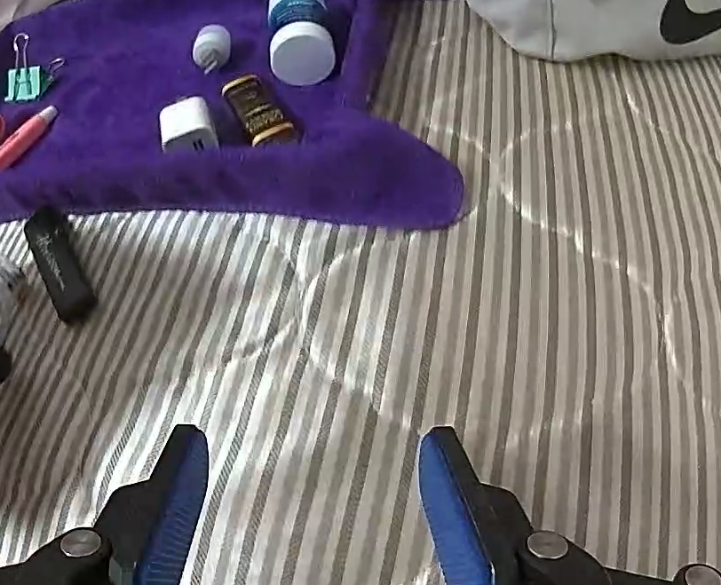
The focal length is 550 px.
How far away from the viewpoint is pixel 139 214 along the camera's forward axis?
10.42 inches

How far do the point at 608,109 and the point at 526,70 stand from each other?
0.054 metres

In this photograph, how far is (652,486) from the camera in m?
0.168

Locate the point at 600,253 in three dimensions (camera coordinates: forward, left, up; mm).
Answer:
(220, -104, 17)

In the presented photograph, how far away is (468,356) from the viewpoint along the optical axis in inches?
8.02

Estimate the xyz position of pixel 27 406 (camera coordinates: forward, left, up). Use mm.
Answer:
(212, 151, -52)

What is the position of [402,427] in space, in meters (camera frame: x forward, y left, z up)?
(0.192, -0.016, -0.048)

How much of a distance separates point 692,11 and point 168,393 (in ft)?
1.103

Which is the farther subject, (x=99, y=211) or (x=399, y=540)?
(x=99, y=211)

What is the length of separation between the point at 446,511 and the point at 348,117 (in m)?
0.170

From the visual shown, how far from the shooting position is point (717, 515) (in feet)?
0.515

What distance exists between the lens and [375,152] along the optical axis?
219 mm

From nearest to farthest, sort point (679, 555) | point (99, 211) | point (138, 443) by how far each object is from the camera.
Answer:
point (679, 555) < point (138, 443) < point (99, 211)

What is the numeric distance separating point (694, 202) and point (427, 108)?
0.148m

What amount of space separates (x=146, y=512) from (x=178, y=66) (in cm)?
32.3

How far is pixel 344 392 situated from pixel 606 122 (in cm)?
19.6

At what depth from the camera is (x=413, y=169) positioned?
0.226 meters

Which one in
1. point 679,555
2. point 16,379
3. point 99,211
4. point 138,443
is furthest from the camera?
point 99,211

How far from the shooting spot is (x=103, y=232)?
263mm

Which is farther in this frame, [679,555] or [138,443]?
[138,443]

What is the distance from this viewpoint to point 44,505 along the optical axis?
186mm

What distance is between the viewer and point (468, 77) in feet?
0.954
